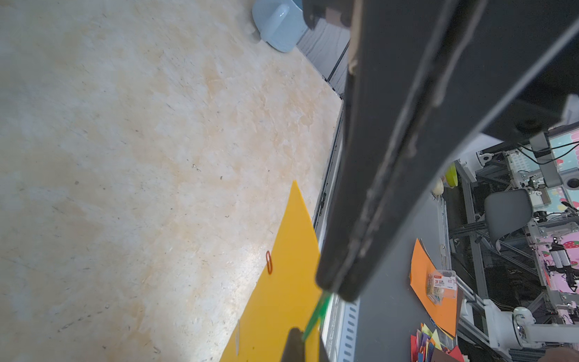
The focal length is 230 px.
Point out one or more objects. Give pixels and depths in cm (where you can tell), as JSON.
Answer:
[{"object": "green paperclip", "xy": [315, 318], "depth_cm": 7.7}, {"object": "orange paperclip", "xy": [269, 261]}]

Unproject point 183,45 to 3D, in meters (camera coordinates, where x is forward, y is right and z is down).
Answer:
(0.360, -0.151, -0.179)

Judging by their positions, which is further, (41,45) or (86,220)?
(41,45)

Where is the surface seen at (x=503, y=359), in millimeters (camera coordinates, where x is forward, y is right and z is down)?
(732, 744, 577)

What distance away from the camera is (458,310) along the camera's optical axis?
61.2 centimetres

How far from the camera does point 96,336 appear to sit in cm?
19.9

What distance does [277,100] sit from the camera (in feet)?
1.49

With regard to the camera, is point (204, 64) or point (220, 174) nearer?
point (220, 174)

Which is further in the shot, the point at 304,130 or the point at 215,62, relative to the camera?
the point at 304,130

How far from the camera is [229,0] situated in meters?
0.46

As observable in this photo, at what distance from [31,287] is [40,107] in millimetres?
152

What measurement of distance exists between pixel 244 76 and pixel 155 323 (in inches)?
14.12

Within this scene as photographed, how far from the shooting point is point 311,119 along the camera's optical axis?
506mm

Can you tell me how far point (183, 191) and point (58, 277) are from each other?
129 mm

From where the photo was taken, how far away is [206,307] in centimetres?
25.9

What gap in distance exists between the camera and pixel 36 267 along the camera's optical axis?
0.639 ft

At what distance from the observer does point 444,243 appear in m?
0.77

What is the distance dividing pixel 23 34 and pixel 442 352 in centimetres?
81.1
